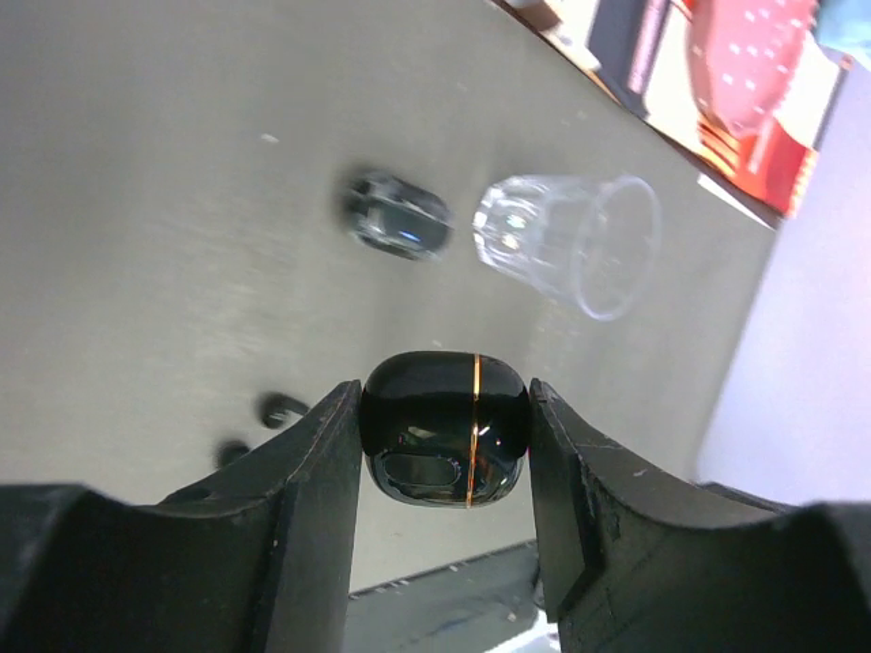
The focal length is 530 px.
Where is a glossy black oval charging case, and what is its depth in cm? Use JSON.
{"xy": [442, 414], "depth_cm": 12.8}
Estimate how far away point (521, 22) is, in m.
0.329
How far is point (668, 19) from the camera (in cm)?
41.7
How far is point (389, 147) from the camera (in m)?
0.295
